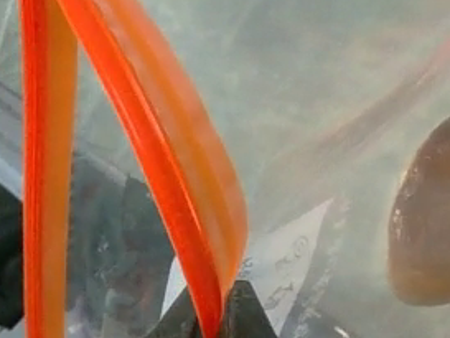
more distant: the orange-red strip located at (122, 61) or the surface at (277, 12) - The surface at (277, 12).
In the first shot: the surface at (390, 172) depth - 38.3 cm.
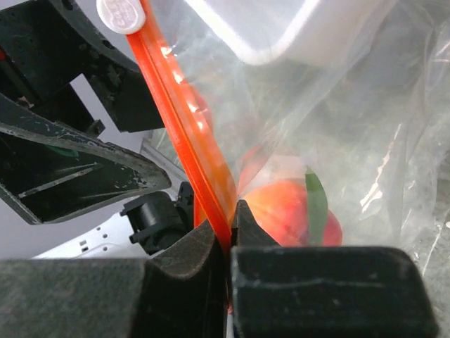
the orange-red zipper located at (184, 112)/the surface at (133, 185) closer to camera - The orange-red zipper located at (184, 112).
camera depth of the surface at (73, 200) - 18.1 cm.
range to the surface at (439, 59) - 29.4 cm.
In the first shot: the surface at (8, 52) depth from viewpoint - 63.6 cm.
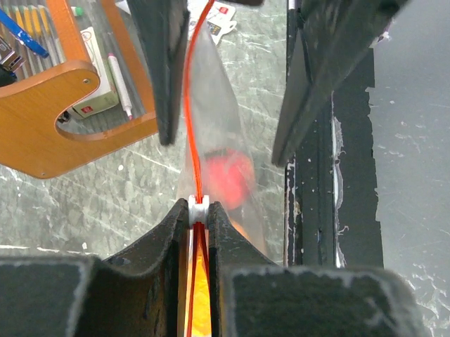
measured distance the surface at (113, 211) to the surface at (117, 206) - 0.7 cm.
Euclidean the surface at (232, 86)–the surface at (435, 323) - 38.4 cm.
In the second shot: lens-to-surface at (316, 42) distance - 27.1 cm.
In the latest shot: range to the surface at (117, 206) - 39.5 cm.
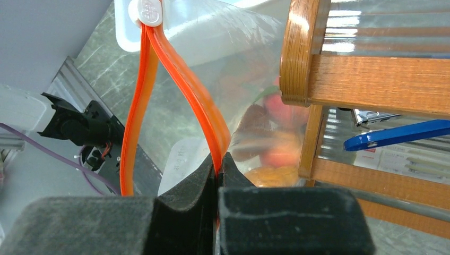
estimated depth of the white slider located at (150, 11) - 11.3 cm.
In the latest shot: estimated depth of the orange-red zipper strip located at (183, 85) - 10.6 cm.
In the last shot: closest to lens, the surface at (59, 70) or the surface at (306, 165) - The surface at (306, 165).
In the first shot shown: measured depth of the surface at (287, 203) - 43.4 cm.
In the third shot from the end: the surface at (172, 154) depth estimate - 64.9 cm.
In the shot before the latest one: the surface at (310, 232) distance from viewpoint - 38.0 cm.
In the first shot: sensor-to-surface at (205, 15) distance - 46.8 cm.
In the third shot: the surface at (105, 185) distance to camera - 40.4 cm.
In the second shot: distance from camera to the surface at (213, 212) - 9.9 cm.
